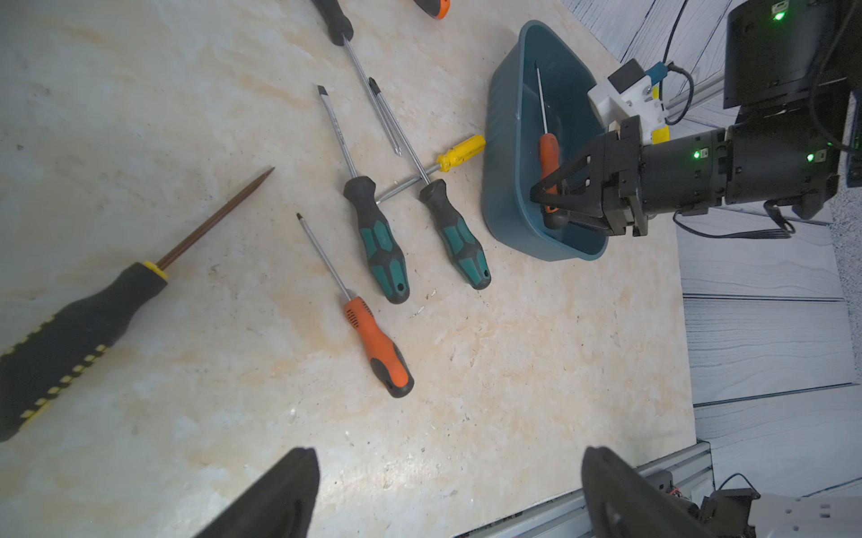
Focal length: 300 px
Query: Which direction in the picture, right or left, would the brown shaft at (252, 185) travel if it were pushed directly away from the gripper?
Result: left
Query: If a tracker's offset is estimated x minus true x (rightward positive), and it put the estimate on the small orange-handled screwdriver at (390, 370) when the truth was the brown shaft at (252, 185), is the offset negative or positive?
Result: positive
